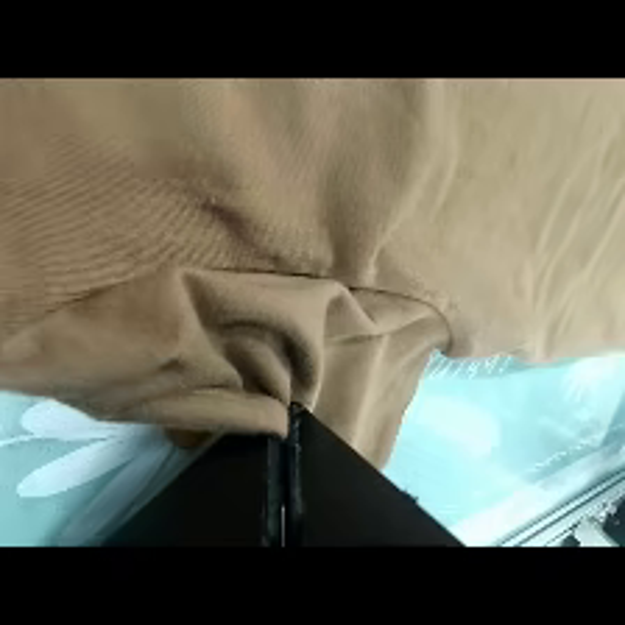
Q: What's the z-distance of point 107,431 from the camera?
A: 18.2cm.
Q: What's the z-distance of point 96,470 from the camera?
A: 18.7cm.
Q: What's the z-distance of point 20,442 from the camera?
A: 16.6cm.
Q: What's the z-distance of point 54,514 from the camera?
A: 18.5cm.
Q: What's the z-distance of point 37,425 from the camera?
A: 16.7cm.
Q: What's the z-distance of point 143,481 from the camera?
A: 20.1cm.
